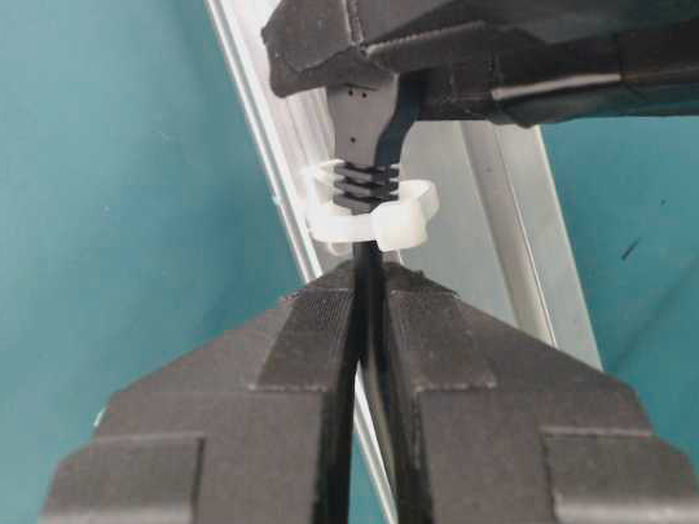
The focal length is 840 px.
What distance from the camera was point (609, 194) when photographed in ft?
0.74

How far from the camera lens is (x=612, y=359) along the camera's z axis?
0.23 metres

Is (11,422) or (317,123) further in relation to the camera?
(11,422)

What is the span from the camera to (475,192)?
0.620 ft

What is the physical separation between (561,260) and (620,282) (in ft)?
0.14

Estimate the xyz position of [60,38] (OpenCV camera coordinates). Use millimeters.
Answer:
(-63, -49, 187)

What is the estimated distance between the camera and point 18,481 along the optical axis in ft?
0.66

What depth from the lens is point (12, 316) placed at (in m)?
0.20

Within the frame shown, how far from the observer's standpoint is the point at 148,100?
0.19 meters

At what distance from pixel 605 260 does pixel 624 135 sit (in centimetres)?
3.4

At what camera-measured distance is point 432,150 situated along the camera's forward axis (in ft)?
0.60

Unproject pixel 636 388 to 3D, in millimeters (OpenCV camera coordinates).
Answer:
(81, 36, 238)

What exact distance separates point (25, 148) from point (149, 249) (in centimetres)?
3.5

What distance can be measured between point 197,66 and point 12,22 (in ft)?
0.13

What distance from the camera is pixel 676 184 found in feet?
0.76

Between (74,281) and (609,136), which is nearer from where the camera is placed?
(74,281)

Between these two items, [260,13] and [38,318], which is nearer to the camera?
[260,13]
